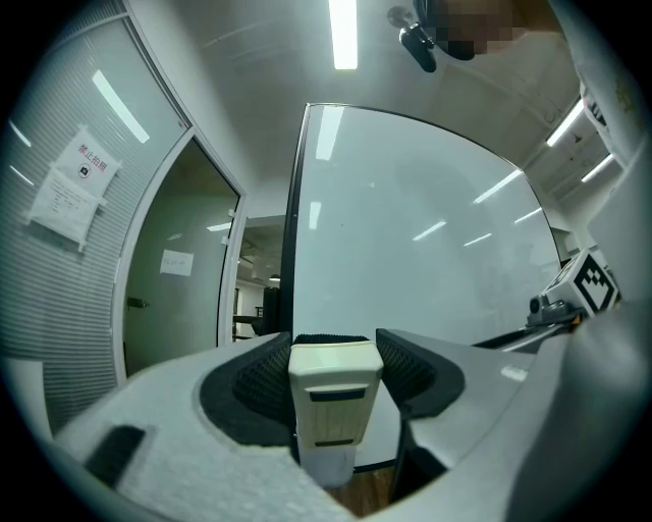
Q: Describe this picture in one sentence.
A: A fisheye view from a gripper shows a cream-coloured device between black ribbed fingers, with a large glossy white board, a frosted glass door with paper signs, and ceiling lights beyond.
Q: Which one's nearer, the point at pixel (335, 398) or pixel (330, 167)? Tell me briefly.
A: The point at pixel (335, 398).
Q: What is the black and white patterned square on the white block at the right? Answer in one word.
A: Marker
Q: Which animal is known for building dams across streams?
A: Beavers are known for building dams across streams.
